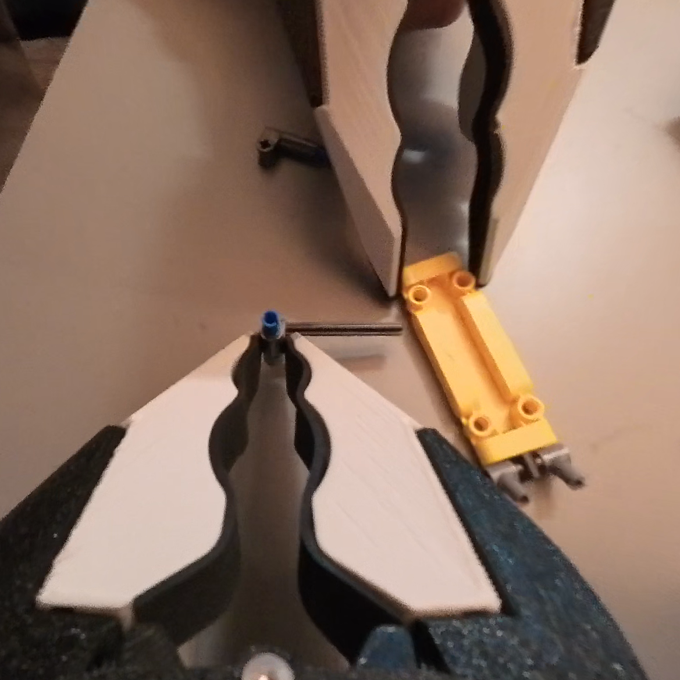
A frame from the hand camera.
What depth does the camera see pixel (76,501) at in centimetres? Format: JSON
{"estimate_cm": 7.1}
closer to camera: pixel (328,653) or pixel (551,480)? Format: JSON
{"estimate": "pixel (328,653)"}
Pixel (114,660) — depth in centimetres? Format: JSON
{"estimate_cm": 5.3}
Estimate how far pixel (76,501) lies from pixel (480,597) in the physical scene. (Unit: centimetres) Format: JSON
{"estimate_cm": 6.4}
